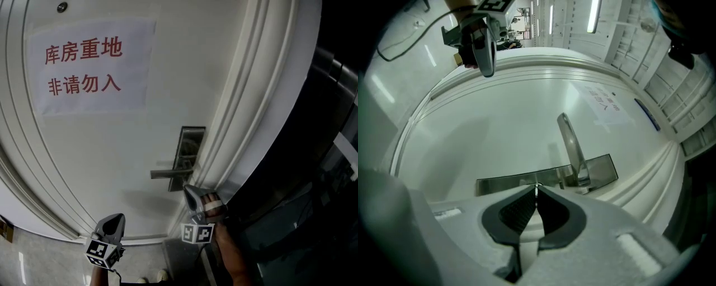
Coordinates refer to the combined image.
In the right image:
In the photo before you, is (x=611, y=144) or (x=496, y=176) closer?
(x=496, y=176)

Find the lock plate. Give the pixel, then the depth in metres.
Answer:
(508, 183), 0.155 metres

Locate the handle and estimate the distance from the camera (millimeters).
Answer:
[573,149], 125 millimeters

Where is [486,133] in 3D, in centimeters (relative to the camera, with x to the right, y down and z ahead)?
(-14.5, -2.7, 21.9)

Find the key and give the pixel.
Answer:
[537, 187]

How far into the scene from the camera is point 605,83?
1.320 feet

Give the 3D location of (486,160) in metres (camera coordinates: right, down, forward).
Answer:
(-0.121, 0.043, 0.181)

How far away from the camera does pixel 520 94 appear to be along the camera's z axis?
30.3 cm

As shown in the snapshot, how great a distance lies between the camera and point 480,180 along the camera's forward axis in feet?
0.520

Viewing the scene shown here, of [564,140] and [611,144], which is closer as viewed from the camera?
[564,140]

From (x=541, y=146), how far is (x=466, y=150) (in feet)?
0.685

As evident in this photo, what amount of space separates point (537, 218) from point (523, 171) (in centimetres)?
9.4

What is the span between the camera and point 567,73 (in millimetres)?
431

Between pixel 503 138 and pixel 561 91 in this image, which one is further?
pixel 561 91

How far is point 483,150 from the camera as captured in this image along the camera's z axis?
19.3 centimetres

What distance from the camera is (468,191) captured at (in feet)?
0.475

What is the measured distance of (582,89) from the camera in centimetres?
33.0

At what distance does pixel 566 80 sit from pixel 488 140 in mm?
457

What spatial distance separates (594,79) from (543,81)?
37.5cm

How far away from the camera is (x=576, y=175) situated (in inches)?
4.43
